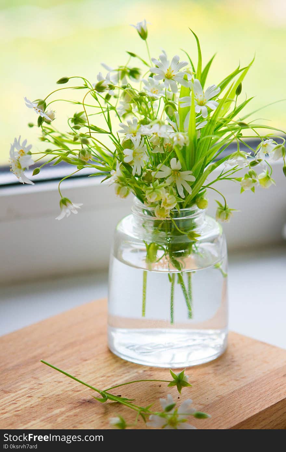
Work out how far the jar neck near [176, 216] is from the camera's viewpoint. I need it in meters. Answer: 0.55 m
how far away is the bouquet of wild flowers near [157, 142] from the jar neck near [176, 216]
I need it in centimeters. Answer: 7 cm
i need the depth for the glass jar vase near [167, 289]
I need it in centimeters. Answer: 56 cm
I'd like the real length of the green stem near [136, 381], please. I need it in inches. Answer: 2 in
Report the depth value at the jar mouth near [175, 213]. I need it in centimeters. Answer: 55 cm
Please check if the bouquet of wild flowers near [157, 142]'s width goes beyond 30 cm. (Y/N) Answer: N
